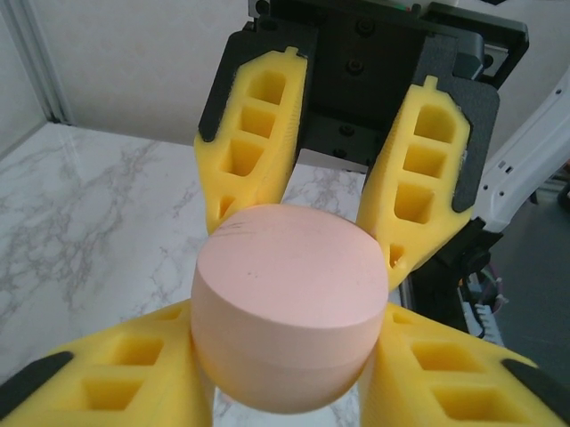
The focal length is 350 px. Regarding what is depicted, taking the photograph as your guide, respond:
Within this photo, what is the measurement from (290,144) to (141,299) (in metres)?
0.41

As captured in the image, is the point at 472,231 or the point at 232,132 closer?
the point at 232,132

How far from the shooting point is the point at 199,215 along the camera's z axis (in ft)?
1.88

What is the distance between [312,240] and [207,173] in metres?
0.04

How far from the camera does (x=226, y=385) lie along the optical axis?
0.216 ft

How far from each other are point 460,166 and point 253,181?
0.06 meters

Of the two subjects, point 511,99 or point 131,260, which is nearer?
point 131,260

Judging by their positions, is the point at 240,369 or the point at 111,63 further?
the point at 111,63

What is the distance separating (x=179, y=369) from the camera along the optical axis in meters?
0.06

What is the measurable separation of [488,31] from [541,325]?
1.789 feet

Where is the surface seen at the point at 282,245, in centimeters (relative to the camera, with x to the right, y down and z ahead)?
(0.0, 0.7, 7.6)

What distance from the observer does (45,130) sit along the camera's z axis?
2.279 feet

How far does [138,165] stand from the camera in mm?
647

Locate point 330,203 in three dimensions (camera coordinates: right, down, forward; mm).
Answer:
(86, -17, 631)

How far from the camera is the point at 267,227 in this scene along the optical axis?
8.3 centimetres

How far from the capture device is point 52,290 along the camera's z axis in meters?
0.45

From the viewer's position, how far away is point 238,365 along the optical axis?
2.44 inches

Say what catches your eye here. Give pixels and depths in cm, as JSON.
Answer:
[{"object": "charging case", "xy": [289, 311], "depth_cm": 6.0}]
